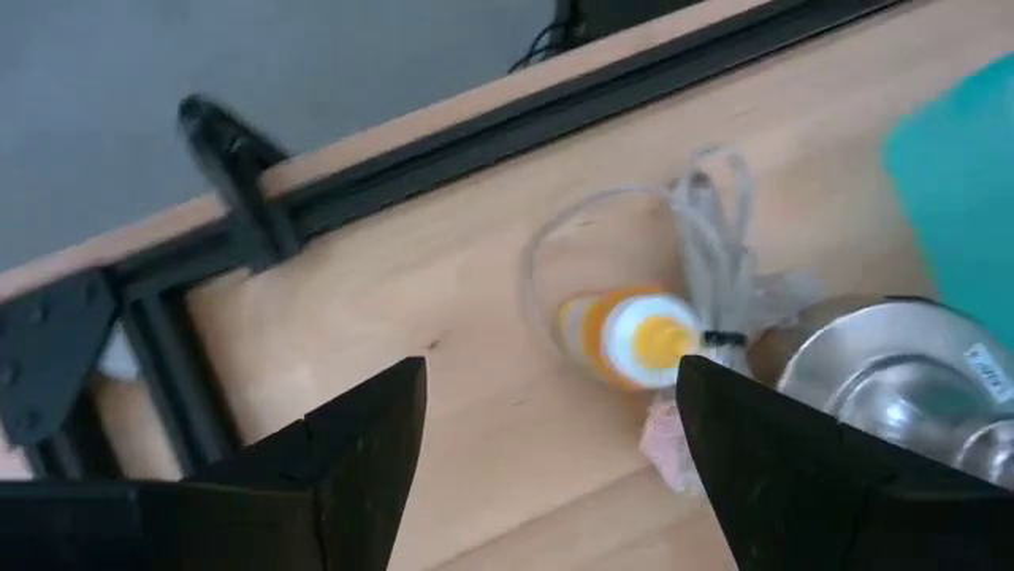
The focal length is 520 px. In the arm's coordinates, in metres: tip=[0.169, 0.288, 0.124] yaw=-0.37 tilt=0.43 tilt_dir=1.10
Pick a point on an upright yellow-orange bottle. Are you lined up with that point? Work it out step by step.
Upright yellow-orange bottle: at (629, 337)
Spot straight below the gripper: (522, 354)
Offset right in the image ≈ 0.028 m
Offset up in the image ≈ 0.008 m
Image right, in the arm's axes = (cos(yaw), sin(yaw)) = (cos(-0.37), sin(-0.37)) = (0.932, -0.362)
Image up, in the arm's axes = (-sin(yaw), cos(yaw)) = (0.362, 0.932)
Move = offset right * image right + offset up * image up = 0.028 * (0.932, -0.362) + 0.008 * (0.362, 0.932) = (0.029, -0.003) m
New position = tip + move = (0.169, 0.288) + (0.029, -0.003) = (0.198, 0.285) m
Distance to move = sqrt(0.029^2 + (-0.003)^2) = 0.029 m
Lined up (within 0.02 m)? 0.029 >= 0.02, so no
